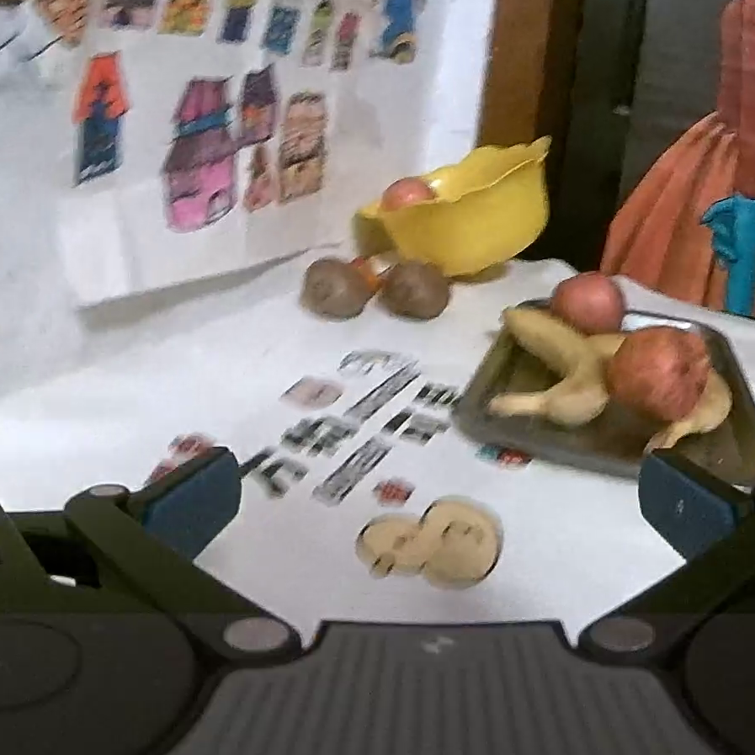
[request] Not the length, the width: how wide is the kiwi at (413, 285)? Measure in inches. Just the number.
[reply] 2.3
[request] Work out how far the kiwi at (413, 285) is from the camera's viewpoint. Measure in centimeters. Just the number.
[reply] 52.4
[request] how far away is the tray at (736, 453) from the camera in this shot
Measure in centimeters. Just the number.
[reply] 36.1
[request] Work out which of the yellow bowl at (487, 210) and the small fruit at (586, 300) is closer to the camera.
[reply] small fruit
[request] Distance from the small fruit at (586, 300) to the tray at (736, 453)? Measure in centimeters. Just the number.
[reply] 19.7
